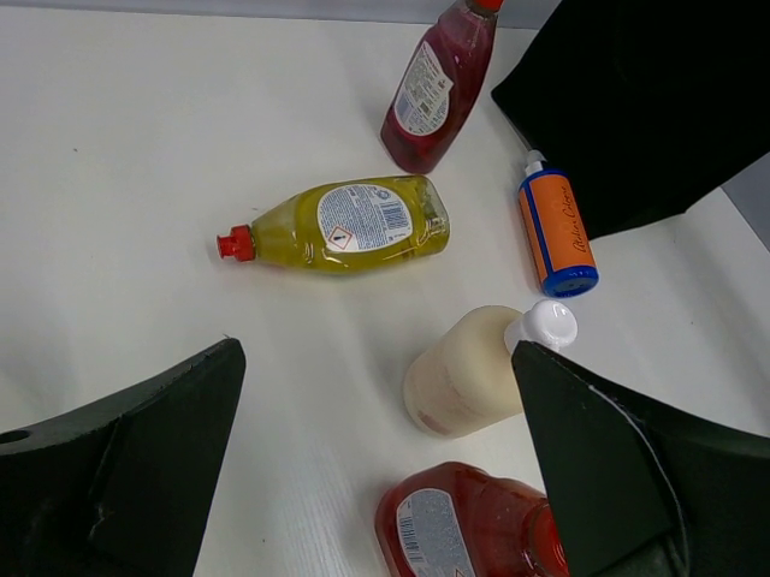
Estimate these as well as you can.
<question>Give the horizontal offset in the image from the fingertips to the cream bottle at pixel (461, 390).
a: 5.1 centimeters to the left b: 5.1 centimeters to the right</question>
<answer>b</answer>
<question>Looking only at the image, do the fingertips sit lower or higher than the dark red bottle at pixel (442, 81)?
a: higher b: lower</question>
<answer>b</answer>
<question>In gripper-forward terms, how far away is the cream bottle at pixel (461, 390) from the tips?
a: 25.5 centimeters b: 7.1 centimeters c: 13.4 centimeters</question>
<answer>b</answer>
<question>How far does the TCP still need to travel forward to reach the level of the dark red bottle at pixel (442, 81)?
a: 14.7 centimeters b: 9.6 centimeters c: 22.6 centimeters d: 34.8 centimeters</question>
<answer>d</answer>
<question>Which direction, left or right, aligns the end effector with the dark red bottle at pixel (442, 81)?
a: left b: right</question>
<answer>b</answer>
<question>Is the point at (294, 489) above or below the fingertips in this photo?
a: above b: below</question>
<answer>b</answer>
